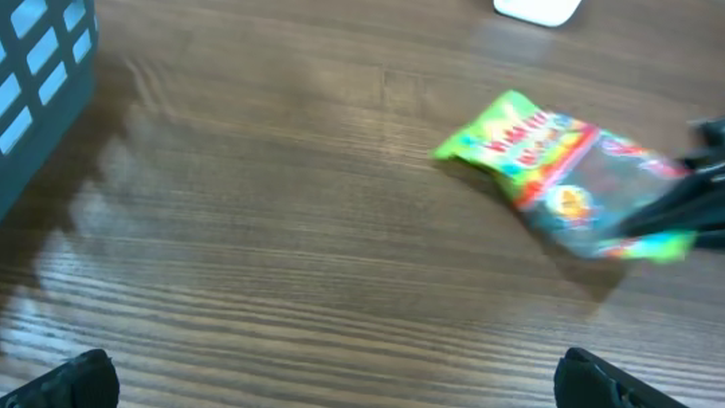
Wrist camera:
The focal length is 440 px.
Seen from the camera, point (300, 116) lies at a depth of 333 millimeters.
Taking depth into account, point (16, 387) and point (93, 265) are 68 millimeters apart.
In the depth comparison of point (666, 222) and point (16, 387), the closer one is point (16, 387).
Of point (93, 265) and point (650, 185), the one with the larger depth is point (650, 185).
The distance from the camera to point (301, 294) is 258 millimeters.
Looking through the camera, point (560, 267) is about 316 millimeters away.
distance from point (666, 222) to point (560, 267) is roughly 74 millimeters
